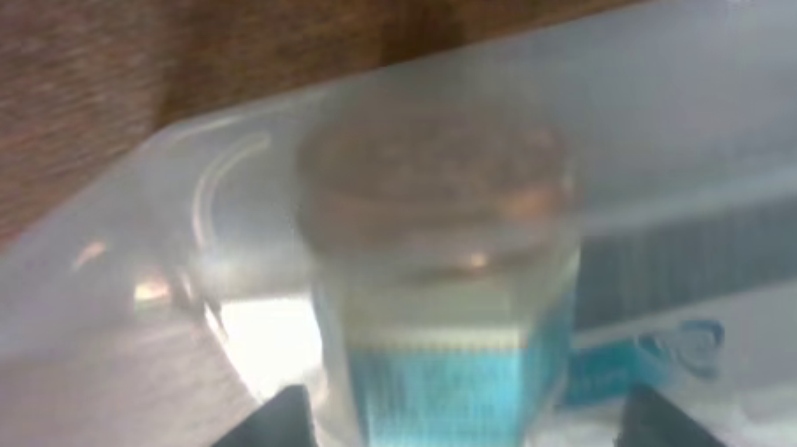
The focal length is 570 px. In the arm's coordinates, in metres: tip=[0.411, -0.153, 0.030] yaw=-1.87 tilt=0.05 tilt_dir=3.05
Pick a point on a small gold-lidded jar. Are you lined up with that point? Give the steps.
Small gold-lidded jar: at (438, 185)
Spot straight below the gripper: (468, 288)
Error right in the image: about -0.006 m
Error up in the image: about 0.025 m
Image right, in the arm's axes = (cos(yaw), sin(yaw)) = (cos(-1.87), sin(-1.87)) = (-0.295, -0.956)
Image up, in the arm's axes = (-sin(yaw), cos(yaw)) = (0.956, -0.295)
Move = error right * image right + error up * image up = -0.006 * (-0.295, -0.956) + 0.025 * (0.956, -0.295) = (0.026, -0.002) m
Goal = tip + move = (0.411, -0.153) + (0.026, -0.002) = (0.437, -0.155) m
Length of the move = sqrt(0.026^2 + (-0.002)^2) = 0.026 m
Lined up (within 0.02 m)? 0.026 >= 0.02, so no
